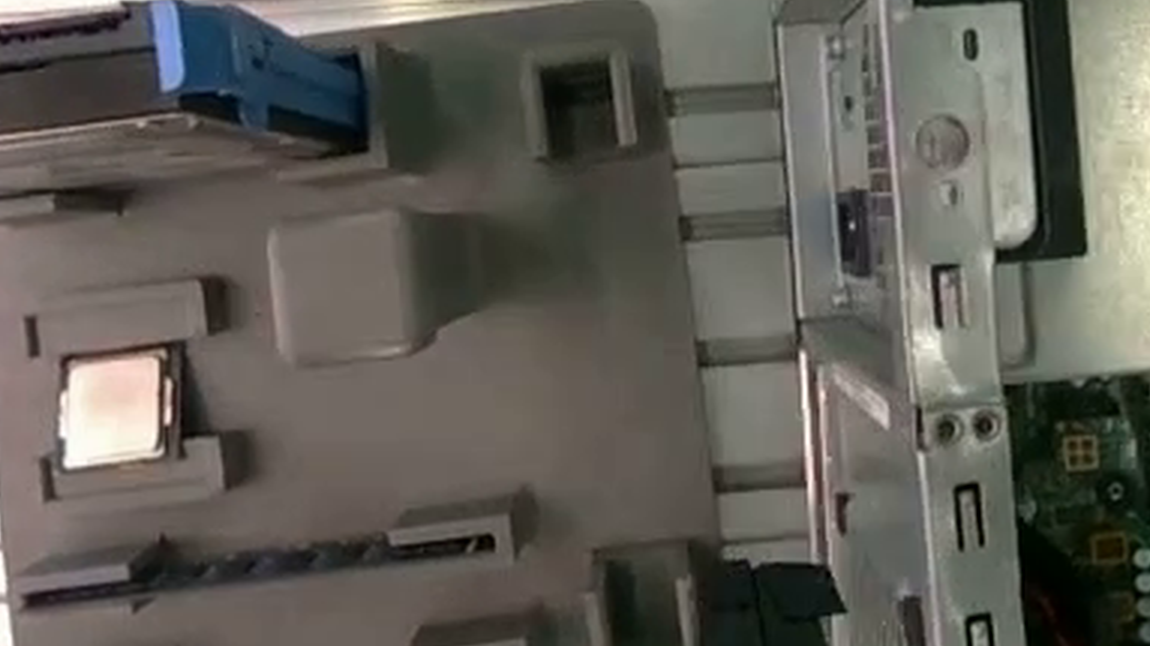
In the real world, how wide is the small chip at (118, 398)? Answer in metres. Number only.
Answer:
0.034
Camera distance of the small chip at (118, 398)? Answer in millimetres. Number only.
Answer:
355
